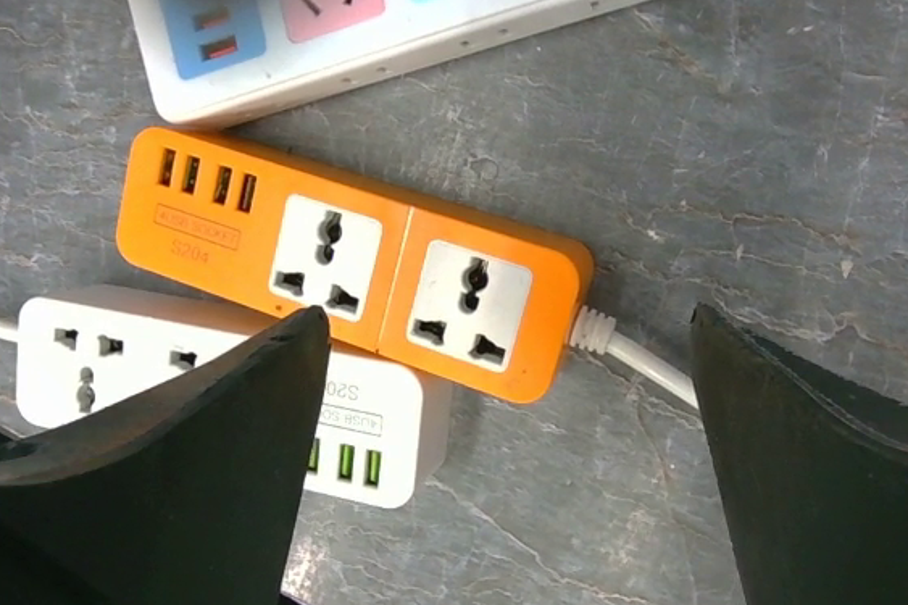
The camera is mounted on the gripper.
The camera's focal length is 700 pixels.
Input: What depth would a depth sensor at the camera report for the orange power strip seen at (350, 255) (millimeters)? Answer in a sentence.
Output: Relative to the camera, the orange power strip seen at (350, 255) sits at a depth of 219 millimeters.
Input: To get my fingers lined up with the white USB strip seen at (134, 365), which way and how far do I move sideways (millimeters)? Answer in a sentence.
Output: I need to move sideways to line up with the white USB strip seen at (134, 365), and the move is 132 millimeters to the left.
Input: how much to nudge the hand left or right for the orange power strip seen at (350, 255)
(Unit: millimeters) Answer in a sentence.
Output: Relative to the jaws, the side-to-side position of the orange power strip seen at (350, 255) is 50 millimeters to the left.
